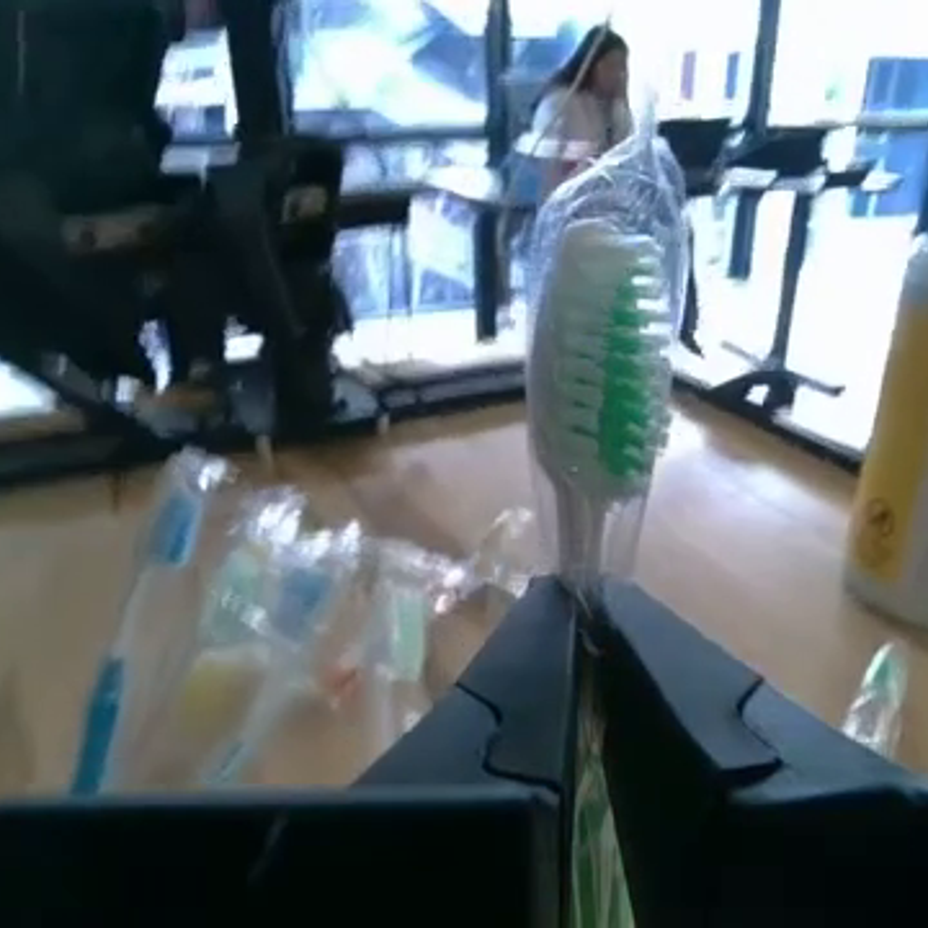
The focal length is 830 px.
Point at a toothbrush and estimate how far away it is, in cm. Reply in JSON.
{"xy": [601, 369], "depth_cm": 9.6}
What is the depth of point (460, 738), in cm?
6.4
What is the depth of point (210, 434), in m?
0.691
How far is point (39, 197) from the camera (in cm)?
27.4
